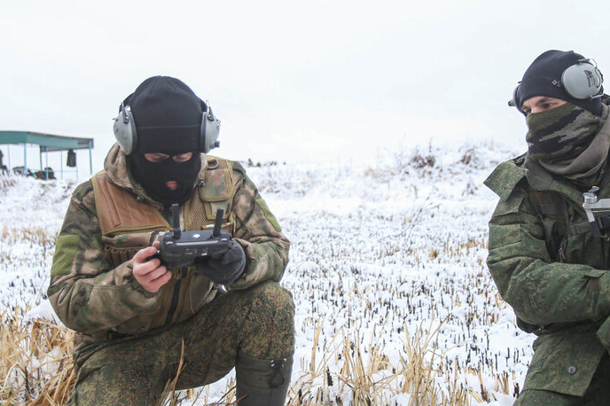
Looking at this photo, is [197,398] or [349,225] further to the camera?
[349,225]

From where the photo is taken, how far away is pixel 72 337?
349 centimetres

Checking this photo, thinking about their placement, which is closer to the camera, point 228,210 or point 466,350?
point 228,210

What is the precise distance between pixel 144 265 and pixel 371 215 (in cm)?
1276

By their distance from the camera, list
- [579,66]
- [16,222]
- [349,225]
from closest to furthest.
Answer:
[579,66] → [349,225] → [16,222]

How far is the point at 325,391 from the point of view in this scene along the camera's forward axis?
2998 mm

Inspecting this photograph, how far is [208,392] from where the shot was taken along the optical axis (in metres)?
3.04

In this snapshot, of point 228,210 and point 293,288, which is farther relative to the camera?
point 293,288

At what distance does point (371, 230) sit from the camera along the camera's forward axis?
11.7 metres

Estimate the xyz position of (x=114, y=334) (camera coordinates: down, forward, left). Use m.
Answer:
(0.59, 2.54, 0.83)

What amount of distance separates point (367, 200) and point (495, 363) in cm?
1411

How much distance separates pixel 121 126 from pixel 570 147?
76.7 inches

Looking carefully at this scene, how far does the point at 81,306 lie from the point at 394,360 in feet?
6.97

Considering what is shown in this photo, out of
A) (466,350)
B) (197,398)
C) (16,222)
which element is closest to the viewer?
(197,398)

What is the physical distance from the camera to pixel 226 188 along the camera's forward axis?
2630mm

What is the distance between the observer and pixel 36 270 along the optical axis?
729 cm

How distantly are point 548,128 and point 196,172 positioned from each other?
1607 millimetres

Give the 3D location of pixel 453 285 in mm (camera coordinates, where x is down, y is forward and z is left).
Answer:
(902, 5789, -1620)

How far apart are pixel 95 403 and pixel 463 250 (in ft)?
22.5

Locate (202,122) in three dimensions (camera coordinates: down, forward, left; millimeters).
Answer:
(-346, 2431, 433)

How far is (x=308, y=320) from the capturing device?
15.2ft

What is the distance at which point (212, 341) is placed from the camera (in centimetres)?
250

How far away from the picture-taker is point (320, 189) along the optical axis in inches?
777
